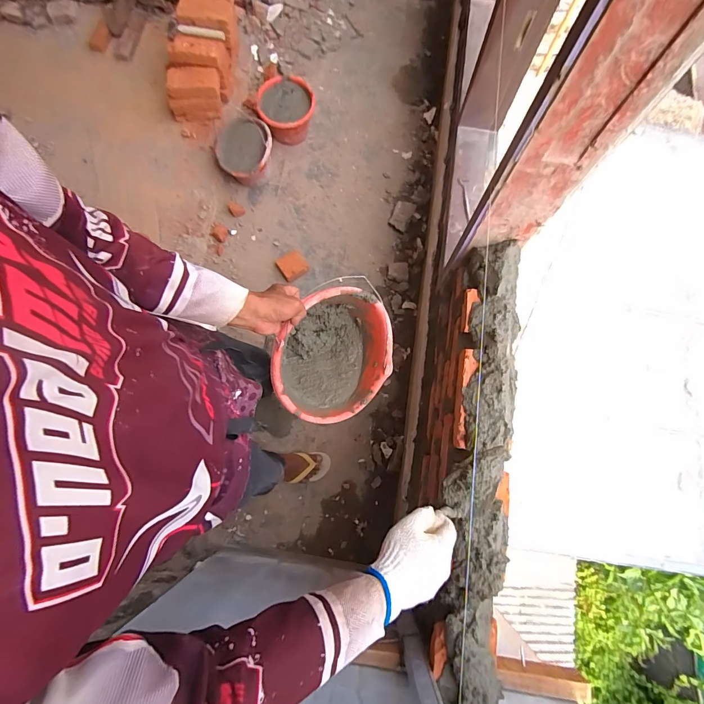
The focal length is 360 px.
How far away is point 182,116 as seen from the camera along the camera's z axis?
5.600 ft

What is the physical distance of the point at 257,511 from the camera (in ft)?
4.429

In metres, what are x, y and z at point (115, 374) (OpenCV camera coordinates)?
(-0.174, 0.016, 0.269)

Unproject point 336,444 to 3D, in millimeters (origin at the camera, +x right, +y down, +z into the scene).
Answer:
(-59, 355, 1400)

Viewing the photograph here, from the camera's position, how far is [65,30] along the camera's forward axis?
6.269 ft

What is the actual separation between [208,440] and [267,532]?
1.062 m

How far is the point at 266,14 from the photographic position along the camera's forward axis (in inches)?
74.59

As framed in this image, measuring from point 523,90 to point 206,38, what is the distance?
1332 mm

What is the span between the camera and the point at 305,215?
1668 millimetres

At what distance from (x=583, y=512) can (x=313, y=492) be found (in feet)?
6.103

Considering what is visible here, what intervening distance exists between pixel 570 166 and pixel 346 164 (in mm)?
1370

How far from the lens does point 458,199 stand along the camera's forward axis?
1.123 meters

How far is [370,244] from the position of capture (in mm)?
1633

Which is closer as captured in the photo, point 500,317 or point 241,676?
point 241,676

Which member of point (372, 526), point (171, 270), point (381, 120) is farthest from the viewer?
point (381, 120)

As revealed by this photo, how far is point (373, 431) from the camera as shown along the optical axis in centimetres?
139.7

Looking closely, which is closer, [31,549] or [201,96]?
[31,549]

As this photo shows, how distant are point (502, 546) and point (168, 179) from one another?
72.44 inches

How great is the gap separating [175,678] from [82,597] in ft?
0.395

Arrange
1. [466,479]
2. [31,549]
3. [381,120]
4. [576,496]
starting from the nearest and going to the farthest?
1. [31,549]
2. [466,479]
3. [381,120]
4. [576,496]

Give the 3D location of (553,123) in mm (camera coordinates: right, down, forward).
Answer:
(272, -308, 493)

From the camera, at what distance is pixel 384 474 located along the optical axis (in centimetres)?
135.9

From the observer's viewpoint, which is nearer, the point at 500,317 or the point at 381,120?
the point at 500,317
